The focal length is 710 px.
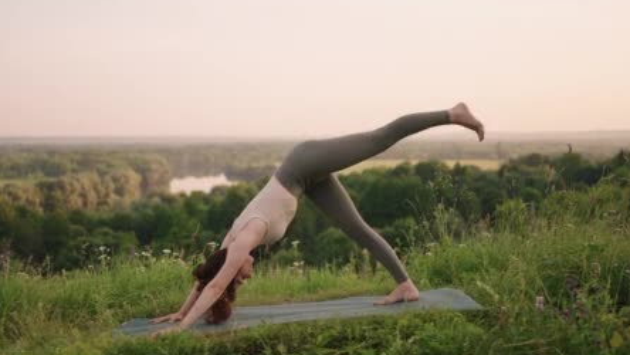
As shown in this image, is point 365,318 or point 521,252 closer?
point 365,318

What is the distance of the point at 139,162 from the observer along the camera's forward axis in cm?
7005

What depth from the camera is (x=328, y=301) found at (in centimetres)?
715

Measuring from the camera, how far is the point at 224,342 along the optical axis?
17.1ft

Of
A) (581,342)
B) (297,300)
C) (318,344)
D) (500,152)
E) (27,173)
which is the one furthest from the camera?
(27,173)

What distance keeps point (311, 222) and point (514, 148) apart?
12358mm

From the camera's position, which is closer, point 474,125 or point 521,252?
point 474,125

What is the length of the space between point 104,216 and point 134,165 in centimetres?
2811

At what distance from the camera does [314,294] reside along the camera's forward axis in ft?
25.9

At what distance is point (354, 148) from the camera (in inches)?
245

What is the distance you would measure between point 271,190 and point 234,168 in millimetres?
60497

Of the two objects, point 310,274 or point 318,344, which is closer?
point 318,344

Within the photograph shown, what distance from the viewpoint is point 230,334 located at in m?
5.38

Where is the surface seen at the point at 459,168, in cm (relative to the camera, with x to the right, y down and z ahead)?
(665, -44, 3360)

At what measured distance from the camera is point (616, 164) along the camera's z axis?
1053cm

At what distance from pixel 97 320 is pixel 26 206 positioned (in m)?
32.8

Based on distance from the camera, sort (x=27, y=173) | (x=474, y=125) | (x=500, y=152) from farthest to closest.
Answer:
(x=27, y=173)
(x=500, y=152)
(x=474, y=125)

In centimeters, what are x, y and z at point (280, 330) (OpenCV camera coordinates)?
(-26, 115, 543)

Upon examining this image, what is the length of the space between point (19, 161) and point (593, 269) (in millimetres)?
54337

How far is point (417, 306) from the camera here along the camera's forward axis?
242 inches

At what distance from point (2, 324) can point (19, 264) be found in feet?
4.50

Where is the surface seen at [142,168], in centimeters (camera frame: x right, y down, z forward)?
(-1603, -85, 6564)

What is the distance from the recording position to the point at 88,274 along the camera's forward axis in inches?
331
